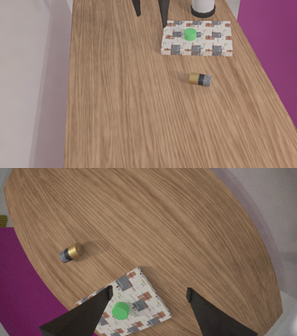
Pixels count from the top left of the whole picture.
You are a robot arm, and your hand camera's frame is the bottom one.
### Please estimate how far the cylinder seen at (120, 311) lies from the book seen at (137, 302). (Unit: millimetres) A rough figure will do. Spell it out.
Forty-four millimetres.

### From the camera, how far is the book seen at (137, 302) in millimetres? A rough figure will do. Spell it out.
Two hundred sixty-one millimetres.

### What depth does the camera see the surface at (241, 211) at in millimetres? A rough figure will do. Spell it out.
Two hundred thirty-five millimetres.

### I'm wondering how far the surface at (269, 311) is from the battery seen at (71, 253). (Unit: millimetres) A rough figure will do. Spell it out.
Seven hundred sixty millimetres.

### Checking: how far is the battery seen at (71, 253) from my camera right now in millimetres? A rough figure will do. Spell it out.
Two hundred thirty-five millimetres.

